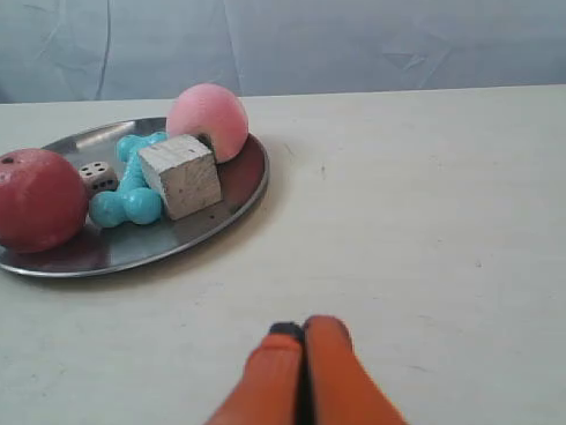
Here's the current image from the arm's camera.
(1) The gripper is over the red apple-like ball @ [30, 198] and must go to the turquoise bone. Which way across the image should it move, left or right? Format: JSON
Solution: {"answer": "right"}
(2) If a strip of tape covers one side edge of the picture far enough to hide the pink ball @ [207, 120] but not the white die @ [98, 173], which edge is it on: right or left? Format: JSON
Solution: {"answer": "right"}
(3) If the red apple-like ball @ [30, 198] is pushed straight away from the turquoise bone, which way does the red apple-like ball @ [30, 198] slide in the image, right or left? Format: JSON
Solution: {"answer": "left"}
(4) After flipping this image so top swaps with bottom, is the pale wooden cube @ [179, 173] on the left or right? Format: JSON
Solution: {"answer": "left"}
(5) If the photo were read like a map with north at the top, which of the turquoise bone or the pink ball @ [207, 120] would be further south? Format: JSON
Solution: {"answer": "the turquoise bone"}
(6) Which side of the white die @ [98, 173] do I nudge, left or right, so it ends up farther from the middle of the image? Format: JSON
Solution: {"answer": "right"}
